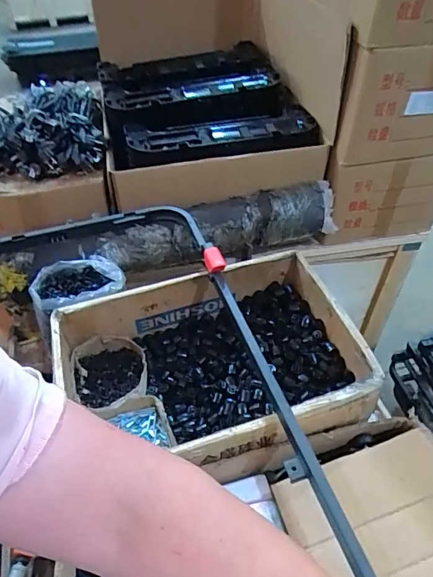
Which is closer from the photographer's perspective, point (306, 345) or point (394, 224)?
point (306, 345)

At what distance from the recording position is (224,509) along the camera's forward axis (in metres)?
0.30

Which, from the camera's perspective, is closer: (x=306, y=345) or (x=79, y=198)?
(x=306, y=345)

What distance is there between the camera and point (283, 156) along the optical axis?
983 millimetres

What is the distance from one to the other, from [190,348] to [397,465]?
44.3cm

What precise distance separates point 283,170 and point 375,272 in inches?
19.89

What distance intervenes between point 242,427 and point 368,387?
214 mm

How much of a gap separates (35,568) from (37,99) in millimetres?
1164

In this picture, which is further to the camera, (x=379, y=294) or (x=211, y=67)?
(x=379, y=294)

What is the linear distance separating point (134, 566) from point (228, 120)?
0.99m

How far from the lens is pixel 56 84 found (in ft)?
4.50

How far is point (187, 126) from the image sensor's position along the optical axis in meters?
1.08

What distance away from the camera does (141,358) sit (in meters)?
0.87

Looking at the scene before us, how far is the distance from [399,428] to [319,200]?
57.4 centimetres

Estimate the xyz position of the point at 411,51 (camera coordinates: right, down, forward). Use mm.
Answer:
(391, -475, 867)

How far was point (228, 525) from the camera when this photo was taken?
0.948 feet

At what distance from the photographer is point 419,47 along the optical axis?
85.6cm

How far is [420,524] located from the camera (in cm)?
59.5

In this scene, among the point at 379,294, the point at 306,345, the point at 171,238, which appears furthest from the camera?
the point at 379,294

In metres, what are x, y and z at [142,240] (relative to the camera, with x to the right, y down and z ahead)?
(-0.165, -0.107, 0.962)

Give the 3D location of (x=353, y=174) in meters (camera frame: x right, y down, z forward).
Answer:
(0.336, -0.280, 1.056)

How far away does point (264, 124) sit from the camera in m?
1.11

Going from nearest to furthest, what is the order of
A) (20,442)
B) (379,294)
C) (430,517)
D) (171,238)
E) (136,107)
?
(20,442)
(430,517)
(171,238)
(136,107)
(379,294)
